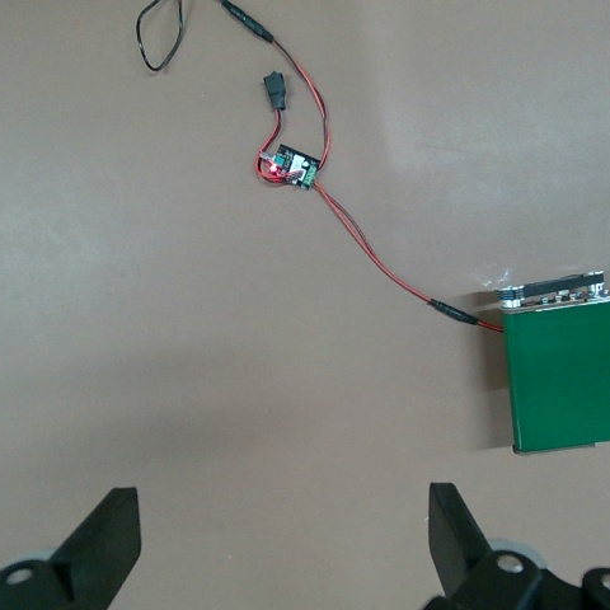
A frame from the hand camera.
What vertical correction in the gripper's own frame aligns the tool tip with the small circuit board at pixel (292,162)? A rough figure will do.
19 centimetres up
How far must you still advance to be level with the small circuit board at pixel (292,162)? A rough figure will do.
approx. 40 centimetres
